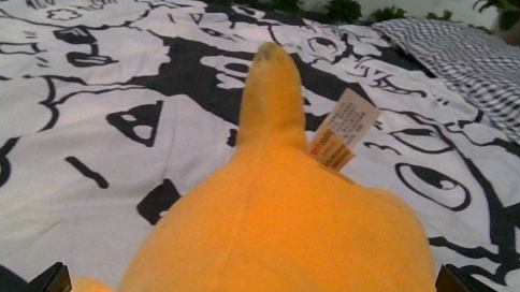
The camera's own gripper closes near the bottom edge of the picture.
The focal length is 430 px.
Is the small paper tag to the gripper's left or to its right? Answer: right
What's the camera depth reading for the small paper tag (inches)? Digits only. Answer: 8.3
